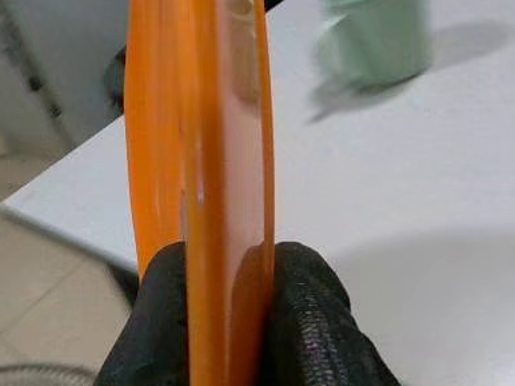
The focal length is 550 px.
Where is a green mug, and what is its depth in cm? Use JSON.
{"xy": [376, 20], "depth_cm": 41.1}
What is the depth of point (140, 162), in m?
0.184
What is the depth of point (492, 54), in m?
0.429
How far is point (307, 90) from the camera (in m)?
0.491
